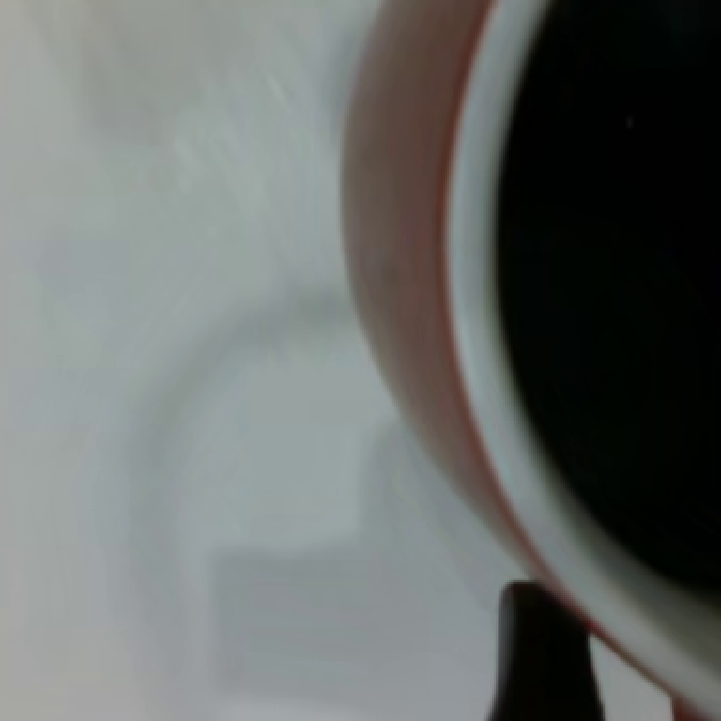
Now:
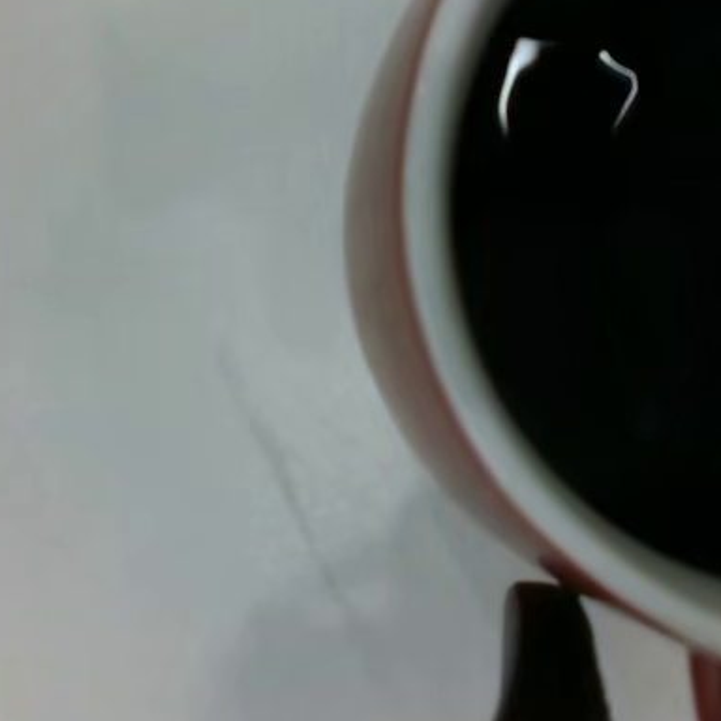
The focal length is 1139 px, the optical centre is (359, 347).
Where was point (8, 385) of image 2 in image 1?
out of view
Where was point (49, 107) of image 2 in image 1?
out of view
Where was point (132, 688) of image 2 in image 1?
out of view
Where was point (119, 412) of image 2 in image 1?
out of view
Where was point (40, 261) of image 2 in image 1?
out of view
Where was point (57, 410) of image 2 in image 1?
out of view
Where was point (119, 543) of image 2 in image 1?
out of view
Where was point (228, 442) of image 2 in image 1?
out of view
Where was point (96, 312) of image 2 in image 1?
out of view
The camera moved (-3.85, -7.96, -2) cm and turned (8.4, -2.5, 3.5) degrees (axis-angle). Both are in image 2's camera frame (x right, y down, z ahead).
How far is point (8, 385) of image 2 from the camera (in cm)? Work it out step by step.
In image 1: out of view, so can't triangulate
Depth ≈ 19.6 cm
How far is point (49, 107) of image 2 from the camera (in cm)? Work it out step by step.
In image 1: out of view, so can't triangulate
Depth ≈ 19.5 cm
